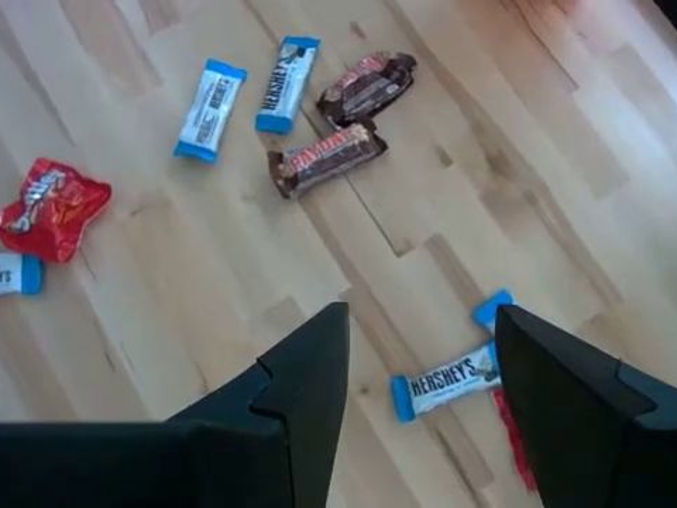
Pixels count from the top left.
> To push the blue-and-white bar at (447, 381) away from the red pack at (52, 205), which side of the blue-and-white bar at (447, 381) does my hand go on, right or left, from the camera's view?
left
> After trading the spots of the blue-and-white bar at (447, 381) and the red pack at (52, 205), which way would the blue-and-white bar at (447, 381) have moved in the picture, left or right?
left
> Which side of the photo, bottom or top, should a crop start from so that the blue-and-white bar at (447, 381) disappears before the red pack at (52, 205)?
bottom
